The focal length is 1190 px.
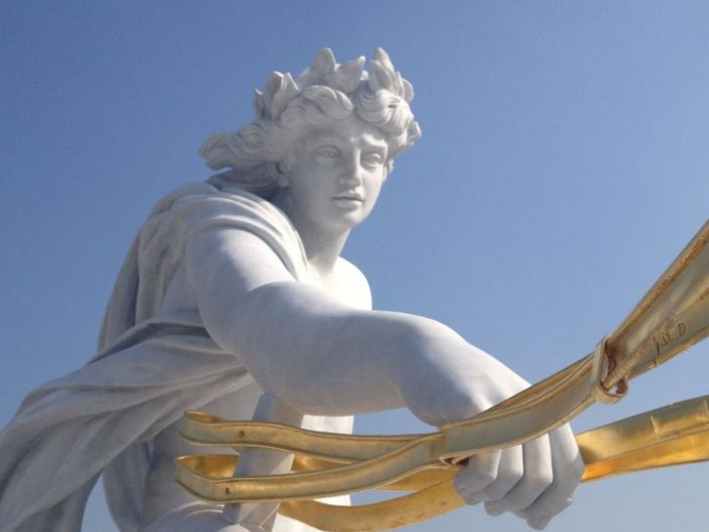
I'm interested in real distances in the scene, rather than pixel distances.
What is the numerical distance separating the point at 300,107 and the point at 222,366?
919 mm

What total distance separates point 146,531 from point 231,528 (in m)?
0.45

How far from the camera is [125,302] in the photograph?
439cm

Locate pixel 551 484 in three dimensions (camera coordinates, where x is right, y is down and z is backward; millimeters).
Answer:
(427, 475, -2554)

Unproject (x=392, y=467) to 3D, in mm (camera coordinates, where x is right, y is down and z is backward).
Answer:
(87, 459, -2687)

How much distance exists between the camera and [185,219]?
3990 millimetres

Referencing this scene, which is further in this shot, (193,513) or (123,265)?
(123,265)

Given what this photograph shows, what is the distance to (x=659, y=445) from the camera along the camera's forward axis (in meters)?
2.74

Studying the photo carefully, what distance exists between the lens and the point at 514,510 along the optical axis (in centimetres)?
255

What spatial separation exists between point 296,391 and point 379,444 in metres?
0.34

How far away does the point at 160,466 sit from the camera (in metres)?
3.94

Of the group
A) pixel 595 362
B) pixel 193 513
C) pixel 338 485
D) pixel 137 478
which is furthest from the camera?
pixel 137 478

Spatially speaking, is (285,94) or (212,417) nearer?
(212,417)

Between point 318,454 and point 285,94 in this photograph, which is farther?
point 285,94

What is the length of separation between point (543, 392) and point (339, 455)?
676mm

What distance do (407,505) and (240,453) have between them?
55cm

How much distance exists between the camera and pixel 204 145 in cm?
438

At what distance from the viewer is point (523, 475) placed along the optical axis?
252 centimetres

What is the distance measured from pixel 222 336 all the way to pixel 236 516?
521 millimetres

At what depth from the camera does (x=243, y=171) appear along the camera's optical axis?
4.27 metres

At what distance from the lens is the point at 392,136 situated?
417 cm

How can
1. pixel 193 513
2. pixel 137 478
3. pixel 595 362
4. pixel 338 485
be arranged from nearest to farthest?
pixel 595 362
pixel 338 485
pixel 193 513
pixel 137 478

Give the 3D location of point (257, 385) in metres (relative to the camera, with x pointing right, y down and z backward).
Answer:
(-0.32, 0.40, -3.96)
